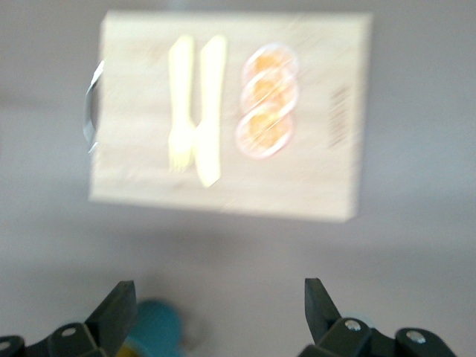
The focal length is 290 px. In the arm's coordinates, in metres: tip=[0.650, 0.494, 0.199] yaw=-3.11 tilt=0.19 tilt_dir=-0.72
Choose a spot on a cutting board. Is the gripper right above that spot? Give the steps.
Cutting board: at (308, 181)
Spot straight below the gripper: (252, 228)
Error right in the image ≈ 0.068 m
Error up in the image ≈ 0.059 m
Image right, in the arm's axes = (cos(yaw), sin(yaw)) = (cos(-3.11), sin(-3.11)) = (-1.000, -0.032)
Image up, in the arm's axes = (-sin(yaw), cos(yaw)) = (0.032, -1.000)
Move = error right · image right + error up · image up = 0.068 · (-1.000, -0.032) + 0.059 · (0.032, -1.000) = (-0.066, -0.061) m
Goal = tip + move = (0.650, 0.494) + (-0.066, -0.061) = (0.584, 0.433) m
Distance to move = √((-0.066)² + (-0.061)²) = 0.090 m
Lined up (within 0.02 m)? 0.090 ≥ 0.02, so no
